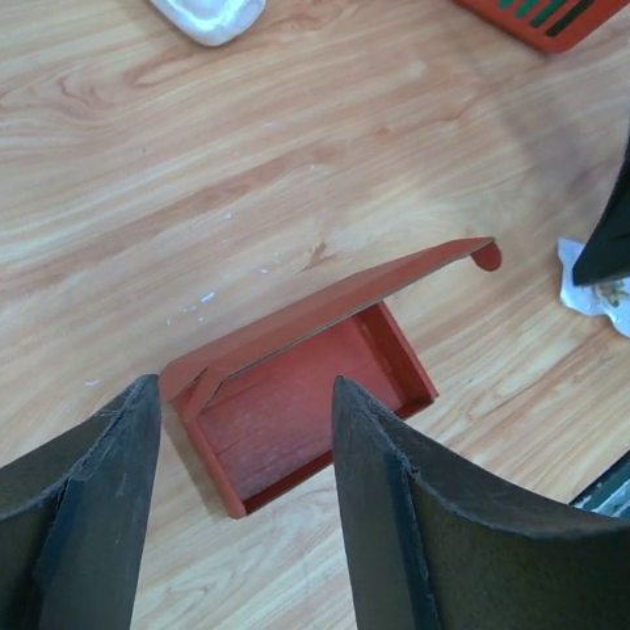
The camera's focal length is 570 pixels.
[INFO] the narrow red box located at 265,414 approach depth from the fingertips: 7.5 cm
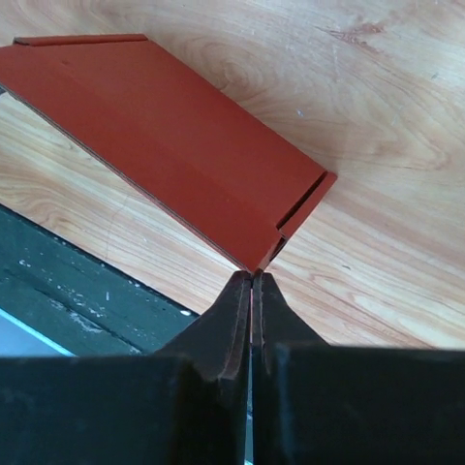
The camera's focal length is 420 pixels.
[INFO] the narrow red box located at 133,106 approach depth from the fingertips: 6.3 cm
